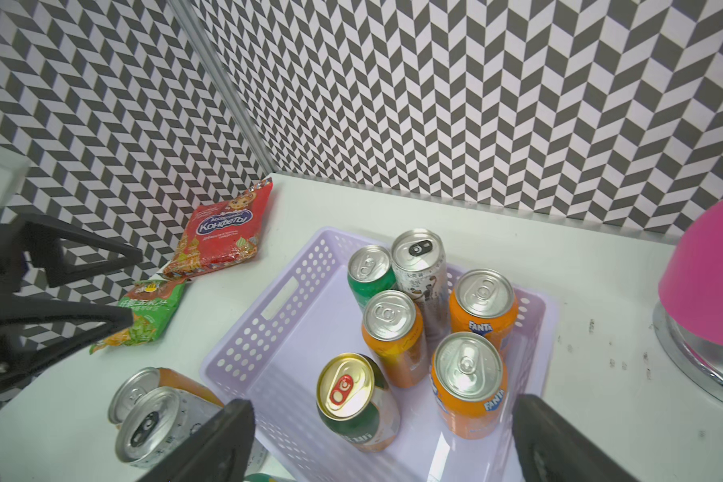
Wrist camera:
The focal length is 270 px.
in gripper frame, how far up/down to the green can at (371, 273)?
down 7 cm
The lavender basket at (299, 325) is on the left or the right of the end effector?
left
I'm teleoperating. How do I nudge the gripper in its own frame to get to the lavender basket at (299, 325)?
left 11 cm, down 20 cm and forward 27 cm
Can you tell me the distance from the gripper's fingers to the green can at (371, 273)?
~22 cm
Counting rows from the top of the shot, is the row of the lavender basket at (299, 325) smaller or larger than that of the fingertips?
smaller
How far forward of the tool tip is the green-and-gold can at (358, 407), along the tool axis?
~9 cm
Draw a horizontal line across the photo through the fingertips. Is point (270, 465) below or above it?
below
